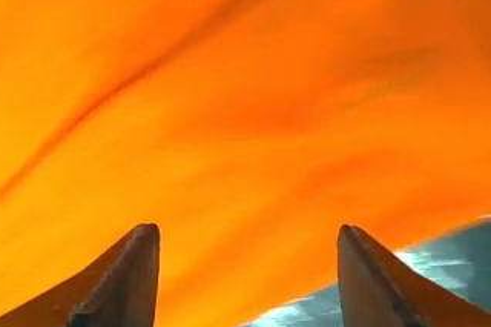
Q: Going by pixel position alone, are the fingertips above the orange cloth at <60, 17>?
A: No
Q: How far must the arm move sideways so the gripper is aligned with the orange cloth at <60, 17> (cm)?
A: 6.1 centimeters left
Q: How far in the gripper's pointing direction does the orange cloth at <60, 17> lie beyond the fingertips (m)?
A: Approximately 0.081 meters
